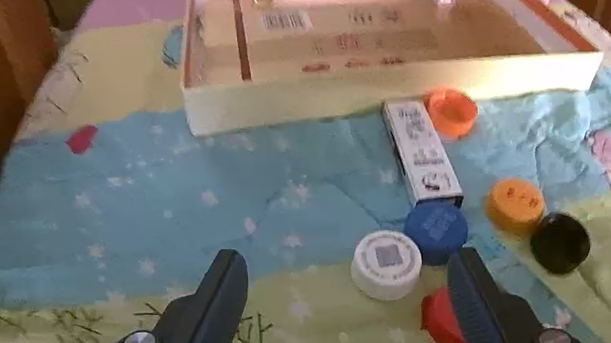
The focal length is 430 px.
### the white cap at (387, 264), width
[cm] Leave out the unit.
2.9

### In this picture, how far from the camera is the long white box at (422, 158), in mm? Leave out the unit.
223

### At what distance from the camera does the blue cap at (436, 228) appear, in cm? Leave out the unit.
18.8

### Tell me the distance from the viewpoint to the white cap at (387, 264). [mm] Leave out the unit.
175

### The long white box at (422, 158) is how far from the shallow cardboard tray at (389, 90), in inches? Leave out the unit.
2.0

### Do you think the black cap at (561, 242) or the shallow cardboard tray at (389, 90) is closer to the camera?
black cap

